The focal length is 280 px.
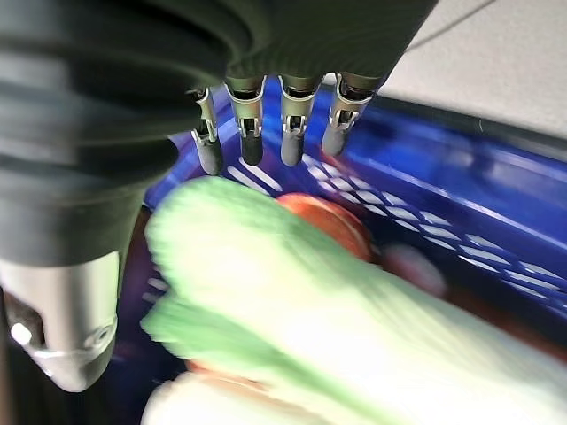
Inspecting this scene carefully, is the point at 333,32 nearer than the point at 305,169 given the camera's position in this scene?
Yes

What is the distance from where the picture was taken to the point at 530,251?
5.93 inches

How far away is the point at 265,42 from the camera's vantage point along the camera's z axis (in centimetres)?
6.2

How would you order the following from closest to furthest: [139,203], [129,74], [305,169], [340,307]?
[129,74], [139,203], [340,307], [305,169]

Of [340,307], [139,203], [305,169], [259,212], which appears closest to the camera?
[139,203]

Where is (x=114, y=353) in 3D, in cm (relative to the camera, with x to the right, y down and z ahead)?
(-15.0, 12.6, 28.1)

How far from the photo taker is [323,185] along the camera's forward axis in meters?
0.257

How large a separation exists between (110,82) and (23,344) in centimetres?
5.9

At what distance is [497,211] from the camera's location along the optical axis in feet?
0.476

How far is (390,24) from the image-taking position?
0.064 metres

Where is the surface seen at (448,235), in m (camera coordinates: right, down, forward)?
(0.120, 0.007, 0.189)

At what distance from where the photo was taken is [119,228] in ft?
0.206

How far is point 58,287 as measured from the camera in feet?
0.191

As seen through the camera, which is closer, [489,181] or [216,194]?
[489,181]

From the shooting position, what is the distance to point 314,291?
0.140 m

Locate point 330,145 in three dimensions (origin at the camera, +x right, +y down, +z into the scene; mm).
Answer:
(35, -44, 158)

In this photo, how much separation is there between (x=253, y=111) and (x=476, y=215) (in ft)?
0.427

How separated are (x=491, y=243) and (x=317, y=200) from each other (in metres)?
0.139

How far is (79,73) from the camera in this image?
0.041 m

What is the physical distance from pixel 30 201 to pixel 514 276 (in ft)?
0.819

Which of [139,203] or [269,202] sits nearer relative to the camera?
[139,203]

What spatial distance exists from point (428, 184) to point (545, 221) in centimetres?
5.3

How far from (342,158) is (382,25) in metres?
0.133
